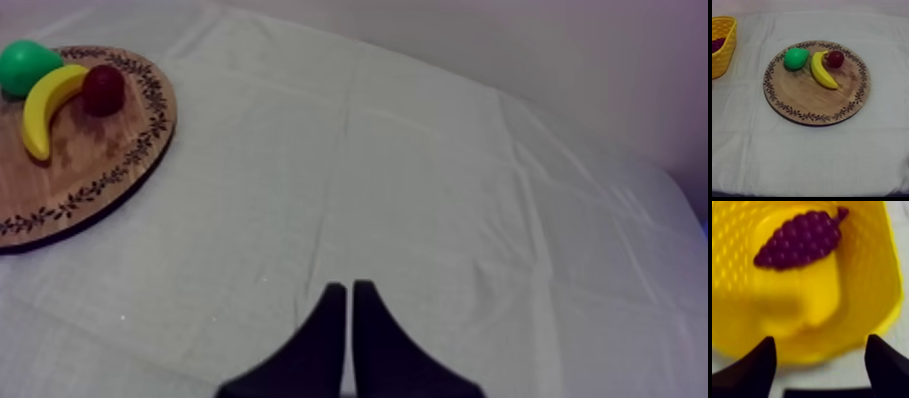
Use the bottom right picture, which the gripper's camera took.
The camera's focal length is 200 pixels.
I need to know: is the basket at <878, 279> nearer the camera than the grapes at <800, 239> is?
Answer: yep
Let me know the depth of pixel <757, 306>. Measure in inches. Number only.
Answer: 10.8
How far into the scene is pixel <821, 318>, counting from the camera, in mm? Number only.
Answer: 269
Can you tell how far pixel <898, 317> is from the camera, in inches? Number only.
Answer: 10.5
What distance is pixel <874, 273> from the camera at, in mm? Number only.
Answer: 200
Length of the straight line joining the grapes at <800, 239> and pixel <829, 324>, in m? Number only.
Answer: 0.113
